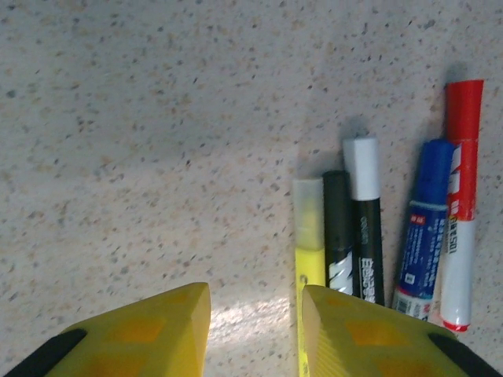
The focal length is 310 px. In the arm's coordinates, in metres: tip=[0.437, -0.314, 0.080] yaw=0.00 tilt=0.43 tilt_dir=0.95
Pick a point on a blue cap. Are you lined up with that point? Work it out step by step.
Blue cap: pixel (435, 169)
Spot straight below the gripper: (223, 241)
Gap right in the image: about 0.109 m
Gap up in the image: about 0.035 m
Image right, in the arm's axes = (cos(yaw), sin(yaw)) = (cos(0.00), sin(0.00)) = (1.000, 0.000)
Image up, in the arm's axes = (-sin(yaw), cos(yaw)) = (0.000, 1.000)
Move = gap right * image right + gap up * image up = 0.109 * (1.000, 0.000) + 0.035 * (0.000, 1.000) = (0.109, 0.035) m
New position = tip + move = (0.437, -0.314) + (0.109, 0.035) = (0.546, -0.279) m
Length of the move = sqrt(0.109^2 + 0.035^2) = 0.114 m
Lined up (within 0.02 m)? 0.114 >= 0.02, so no
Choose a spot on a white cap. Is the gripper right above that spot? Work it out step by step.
White cap: pixel (361, 156)
Spot straight below the gripper: (223, 241)
Gap right in the image: about 0.066 m
Gap up in the image: about 0.042 m
Image right, in the arm's axes = (cos(yaw), sin(yaw)) = (cos(0.00), sin(0.00)) = (1.000, 0.000)
Image up, in the arm's axes = (-sin(yaw), cos(yaw)) = (0.000, 1.000)
Move = gap right * image right + gap up * image up = 0.066 * (1.000, 0.000) + 0.042 * (0.000, 1.000) = (0.066, 0.042) m
New position = tip + move = (0.437, -0.314) + (0.066, 0.042) = (0.503, -0.272) m
Length of the move = sqrt(0.066^2 + 0.042^2) = 0.078 m
Lined up (within 0.02 m)? 0.078 >= 0.02, so no
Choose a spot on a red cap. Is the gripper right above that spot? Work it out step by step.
Red cap: pixel (464, 109)
Spot straight below the gripper: (223, 241)
Gap right in the image: about 0.126 m
Gap up in the image: about 0.067 m
Image right, in the arm's axes = (cos(yaw), sin(yaw)) = (cos(0.00), sin(0.00)) = (1.000, 0.000)
Image up, in the arm's axes = (-sin(yaw), cos(yaw)) = (0.000, 1.000)
Move = gap right * image right + gap up * image up = 0.126 * (1.000, 0.000) + 0.067 * (0.000, 1.000) = (0.126, 0.067) m
New position = tip + move = (0.437, -0.314) + (0.126, 0.067) = (0.563, -0.247) m
Length of the move = sqrt(0.126^2 + 0.067^2) = 0.143 m
Lined up (within 0.02 m)? 0.143 >= 0.02, so no
